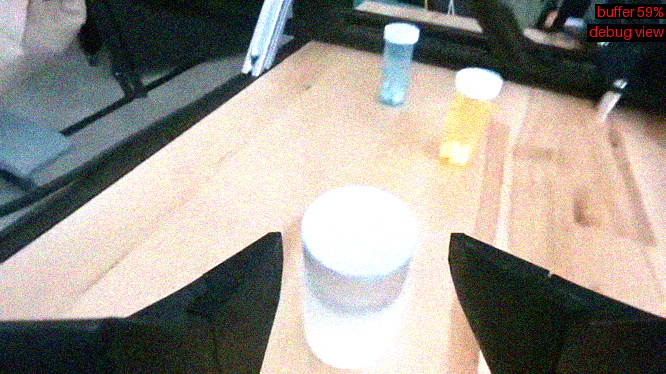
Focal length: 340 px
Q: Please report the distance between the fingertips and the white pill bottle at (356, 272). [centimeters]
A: 2.0 cm
